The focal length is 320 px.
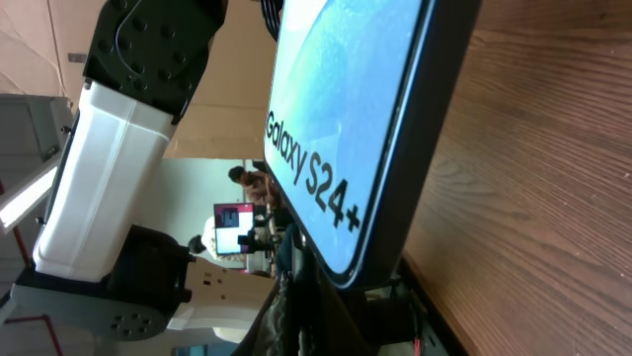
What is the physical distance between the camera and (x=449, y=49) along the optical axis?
0.133ft

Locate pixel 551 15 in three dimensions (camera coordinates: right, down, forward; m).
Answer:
(0.214, -0.144, 0.284)

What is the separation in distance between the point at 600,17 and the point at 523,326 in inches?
11.02

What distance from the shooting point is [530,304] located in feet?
1.00

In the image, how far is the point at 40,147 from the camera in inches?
138.42

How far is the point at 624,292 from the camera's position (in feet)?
0.76

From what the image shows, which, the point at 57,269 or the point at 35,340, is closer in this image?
the point at 57,269

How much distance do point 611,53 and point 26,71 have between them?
1085mm

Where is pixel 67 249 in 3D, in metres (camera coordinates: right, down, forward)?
(-0.188, 0.056, 0.243)

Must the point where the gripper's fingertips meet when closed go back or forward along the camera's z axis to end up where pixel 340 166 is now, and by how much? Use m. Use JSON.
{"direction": "back", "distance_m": 0.038}

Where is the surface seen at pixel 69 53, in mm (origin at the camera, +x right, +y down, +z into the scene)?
(-593, -298, 771)

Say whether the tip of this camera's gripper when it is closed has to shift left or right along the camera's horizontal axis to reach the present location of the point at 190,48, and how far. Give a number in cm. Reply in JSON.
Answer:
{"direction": "left", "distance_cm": 7.0}

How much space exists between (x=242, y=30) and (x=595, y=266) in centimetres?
85.2

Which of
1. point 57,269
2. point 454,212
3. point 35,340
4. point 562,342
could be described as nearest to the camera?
point 57,269

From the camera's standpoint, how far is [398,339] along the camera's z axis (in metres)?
0.44

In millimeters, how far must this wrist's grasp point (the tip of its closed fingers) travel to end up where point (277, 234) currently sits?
2957

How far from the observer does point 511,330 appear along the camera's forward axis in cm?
32.9

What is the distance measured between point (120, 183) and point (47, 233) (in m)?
0.07

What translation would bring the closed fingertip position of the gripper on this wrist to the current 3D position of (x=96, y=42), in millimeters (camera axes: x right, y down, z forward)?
(-118, -108, 78)

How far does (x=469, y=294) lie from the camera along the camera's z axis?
0.39 metres

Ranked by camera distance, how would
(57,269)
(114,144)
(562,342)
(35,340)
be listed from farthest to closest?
(35,340)
(562,342)
(57,269)
(114,144)

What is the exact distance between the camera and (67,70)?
78.9 cm

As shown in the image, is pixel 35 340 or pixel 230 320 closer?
pixel 230 320

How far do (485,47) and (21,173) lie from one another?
4.66m

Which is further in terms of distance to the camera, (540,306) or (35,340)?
(35,340)

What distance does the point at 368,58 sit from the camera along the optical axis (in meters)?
0.05

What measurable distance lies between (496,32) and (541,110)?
0.11 metres
